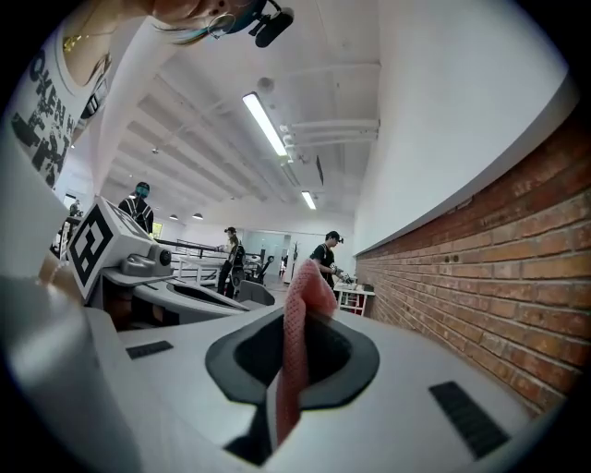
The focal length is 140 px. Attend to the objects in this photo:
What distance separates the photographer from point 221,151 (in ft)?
9.999

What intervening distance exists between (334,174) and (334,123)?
1.896 meters

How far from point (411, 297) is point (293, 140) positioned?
8.044 feet

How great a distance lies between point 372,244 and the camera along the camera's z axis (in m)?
1.872

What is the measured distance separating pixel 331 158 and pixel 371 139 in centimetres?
127.7

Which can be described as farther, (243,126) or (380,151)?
(243,126)

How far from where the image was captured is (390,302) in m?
1.195

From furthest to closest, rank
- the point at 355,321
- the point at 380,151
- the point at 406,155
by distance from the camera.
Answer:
the point at 380,151 → the point at 406,155 → the point at 355,321

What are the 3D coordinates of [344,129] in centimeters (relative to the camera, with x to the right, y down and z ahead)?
(68.1, -145.7, 160.4)

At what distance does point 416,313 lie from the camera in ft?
2.258

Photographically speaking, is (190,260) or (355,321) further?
(190,260)

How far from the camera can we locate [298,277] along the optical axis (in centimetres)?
9.3

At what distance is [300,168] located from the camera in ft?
9.157

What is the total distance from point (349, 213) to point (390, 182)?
432.3cm

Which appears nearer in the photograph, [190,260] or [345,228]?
[190,260]

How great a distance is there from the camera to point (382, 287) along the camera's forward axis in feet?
5.046

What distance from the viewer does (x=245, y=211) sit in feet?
17.563

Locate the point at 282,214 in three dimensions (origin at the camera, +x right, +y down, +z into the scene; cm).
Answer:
(-55.4, -75.6, 538.3)

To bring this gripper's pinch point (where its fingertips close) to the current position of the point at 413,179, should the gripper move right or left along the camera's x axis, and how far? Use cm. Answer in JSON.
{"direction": "right", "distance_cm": 77.2}

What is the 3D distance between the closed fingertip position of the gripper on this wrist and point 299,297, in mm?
24

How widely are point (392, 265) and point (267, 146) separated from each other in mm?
3276

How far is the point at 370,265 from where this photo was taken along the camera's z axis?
7.912ft

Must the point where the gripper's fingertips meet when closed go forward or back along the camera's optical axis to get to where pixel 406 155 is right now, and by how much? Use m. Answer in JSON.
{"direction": "forward", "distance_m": 0.658}

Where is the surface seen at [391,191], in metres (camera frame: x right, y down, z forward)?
(0.922, -0.407, 1.145)

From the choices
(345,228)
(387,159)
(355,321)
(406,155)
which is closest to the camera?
(355,321)

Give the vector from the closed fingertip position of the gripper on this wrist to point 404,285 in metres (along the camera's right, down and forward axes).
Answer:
(0.936, 0.383, 0.856)

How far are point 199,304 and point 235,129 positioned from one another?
334.8 cm
